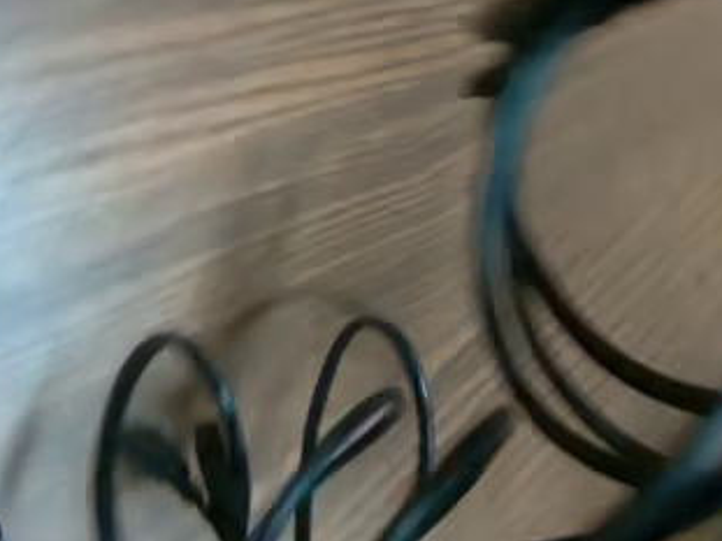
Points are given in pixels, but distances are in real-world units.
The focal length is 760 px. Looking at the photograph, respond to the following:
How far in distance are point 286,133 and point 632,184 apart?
21.6 cm

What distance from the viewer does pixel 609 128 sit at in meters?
0.413

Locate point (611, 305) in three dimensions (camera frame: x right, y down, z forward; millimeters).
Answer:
(133, 19, 396)

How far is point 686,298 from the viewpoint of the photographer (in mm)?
434

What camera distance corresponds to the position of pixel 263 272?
0.937 ft

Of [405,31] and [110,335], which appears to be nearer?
[110,335]

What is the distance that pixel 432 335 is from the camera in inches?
12.87

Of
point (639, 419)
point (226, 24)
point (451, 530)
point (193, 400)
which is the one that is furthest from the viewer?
point (639, 419)

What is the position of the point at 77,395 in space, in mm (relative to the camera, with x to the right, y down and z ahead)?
(-91, 40, 244)

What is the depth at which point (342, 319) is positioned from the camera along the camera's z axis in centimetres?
30.3

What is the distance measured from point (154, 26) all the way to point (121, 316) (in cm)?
10.4

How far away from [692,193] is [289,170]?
275mm

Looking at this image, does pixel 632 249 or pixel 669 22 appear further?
pixel 669 22

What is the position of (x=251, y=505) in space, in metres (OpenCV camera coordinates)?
(-0.039, 0.085, 0.272)

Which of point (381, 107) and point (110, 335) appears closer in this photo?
point (110, 335)

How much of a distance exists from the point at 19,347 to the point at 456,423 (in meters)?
0.180

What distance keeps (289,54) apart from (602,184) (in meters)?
0.191

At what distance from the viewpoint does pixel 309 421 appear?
28.8 cm

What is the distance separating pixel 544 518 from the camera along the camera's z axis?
35.1cm

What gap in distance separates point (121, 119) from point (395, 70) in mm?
125

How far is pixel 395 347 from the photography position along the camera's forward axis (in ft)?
1.034

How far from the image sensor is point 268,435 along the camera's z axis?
27.8 cm

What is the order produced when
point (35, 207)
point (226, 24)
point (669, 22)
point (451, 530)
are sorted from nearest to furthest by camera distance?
point (35, 207)
point (226, 24)
point (451, 530)
point (669, 22)
